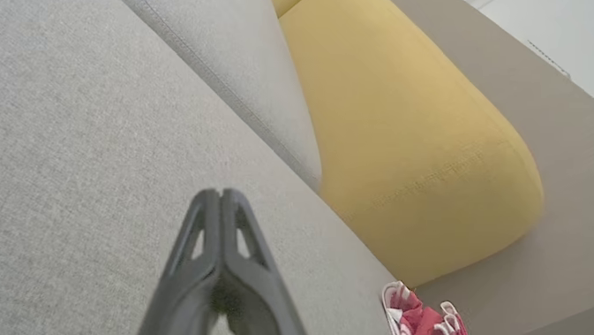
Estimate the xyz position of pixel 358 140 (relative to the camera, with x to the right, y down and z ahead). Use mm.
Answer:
(125, -59, 933)

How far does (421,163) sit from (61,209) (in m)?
0.708

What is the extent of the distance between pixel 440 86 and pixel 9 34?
0.842 m

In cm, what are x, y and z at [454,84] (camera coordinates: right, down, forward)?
(31.5, -17.1, 93.0)

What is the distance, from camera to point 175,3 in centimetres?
60.3

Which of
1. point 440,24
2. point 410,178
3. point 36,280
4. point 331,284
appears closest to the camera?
point 36,280

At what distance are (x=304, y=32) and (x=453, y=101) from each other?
61.3cm

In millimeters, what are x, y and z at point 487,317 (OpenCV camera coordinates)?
(343, 273, 880)

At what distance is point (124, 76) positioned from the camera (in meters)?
0.319

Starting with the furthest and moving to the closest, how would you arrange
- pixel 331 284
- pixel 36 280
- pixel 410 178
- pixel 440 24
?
pixel 440 24 → pixel 410 178 → pixel 331 284 → pixel 36 280

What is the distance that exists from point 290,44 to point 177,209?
44.63 inches

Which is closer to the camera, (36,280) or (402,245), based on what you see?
(36,280)

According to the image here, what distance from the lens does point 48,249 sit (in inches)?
7.64

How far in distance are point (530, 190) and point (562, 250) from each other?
0.433ft

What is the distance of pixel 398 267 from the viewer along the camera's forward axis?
921 millimetres

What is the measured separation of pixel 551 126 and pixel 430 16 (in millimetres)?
670

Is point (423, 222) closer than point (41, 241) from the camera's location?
No

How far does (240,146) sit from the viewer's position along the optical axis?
44.7 centimetres

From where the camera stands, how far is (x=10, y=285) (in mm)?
172

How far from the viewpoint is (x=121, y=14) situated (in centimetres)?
38.6

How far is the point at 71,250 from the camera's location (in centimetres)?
20.5

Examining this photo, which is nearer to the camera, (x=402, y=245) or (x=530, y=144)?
(x=402, y=245)

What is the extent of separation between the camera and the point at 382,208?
2.772ft
